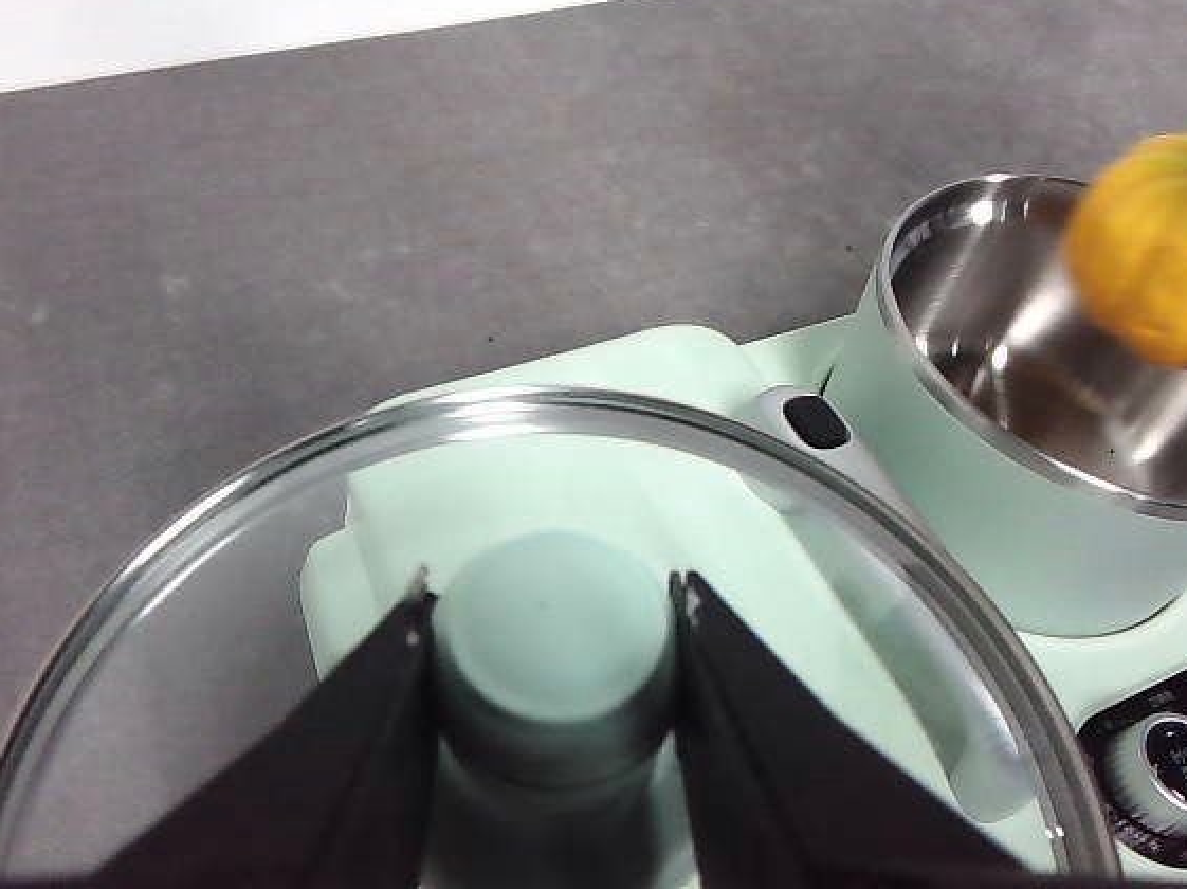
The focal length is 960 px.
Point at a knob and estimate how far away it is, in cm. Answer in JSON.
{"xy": [1162, 760], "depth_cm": 30.7}
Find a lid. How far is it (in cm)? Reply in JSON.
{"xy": [350, 502], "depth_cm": 18.0}
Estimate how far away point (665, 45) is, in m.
0.692
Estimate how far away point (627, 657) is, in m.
0.108
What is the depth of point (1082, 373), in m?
0.397
